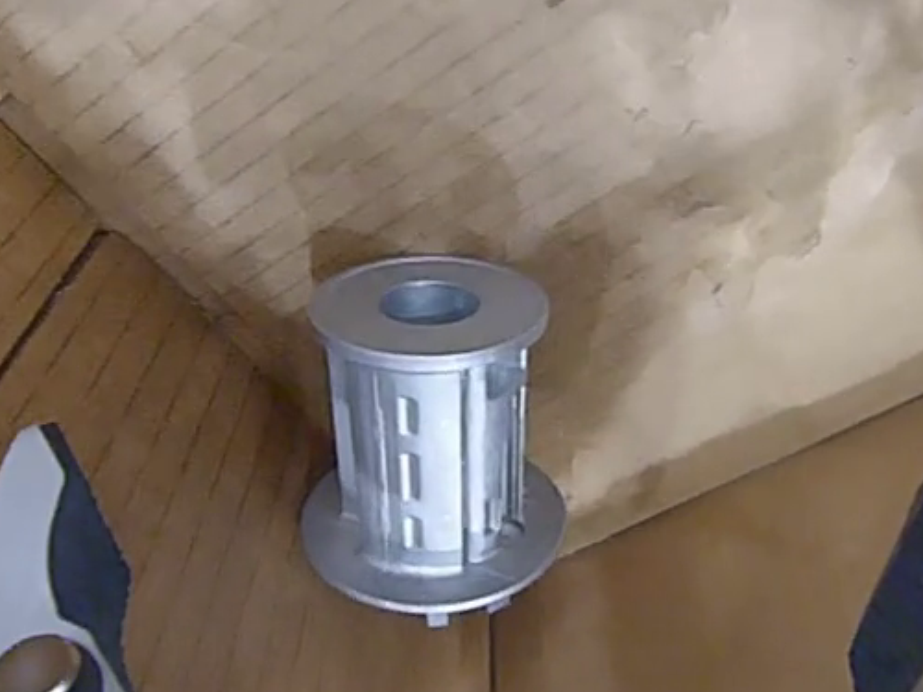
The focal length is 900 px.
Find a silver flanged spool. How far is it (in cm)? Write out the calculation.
Location: (434, 515)
Edges: (433, 257), (433, 624)
Size in pixels = 624 - 257 = 367 px
Actual size ≈ 7.3 cm
Depth = focal length * actual size / size in pixels = 900 * 7.3 / 367 = 17.9 cm
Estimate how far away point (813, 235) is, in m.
0.196
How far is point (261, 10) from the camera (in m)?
0.161
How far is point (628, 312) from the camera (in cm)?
20.6
